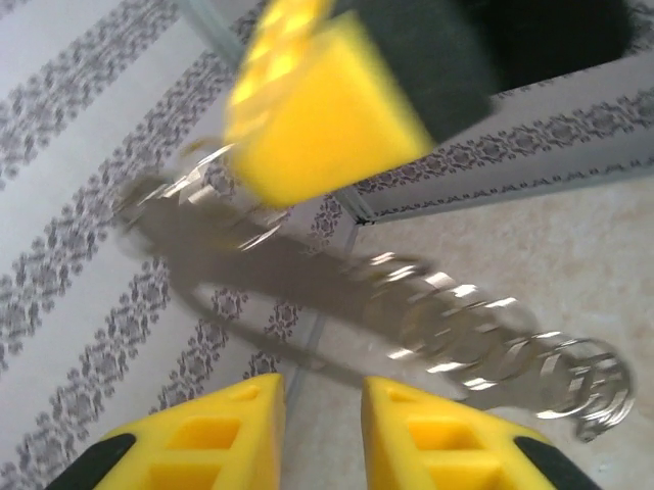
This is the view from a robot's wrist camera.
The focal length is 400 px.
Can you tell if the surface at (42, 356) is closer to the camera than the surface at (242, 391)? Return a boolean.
false
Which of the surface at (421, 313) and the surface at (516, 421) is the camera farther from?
the surface at (516, 421)
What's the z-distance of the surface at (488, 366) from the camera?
106 mm
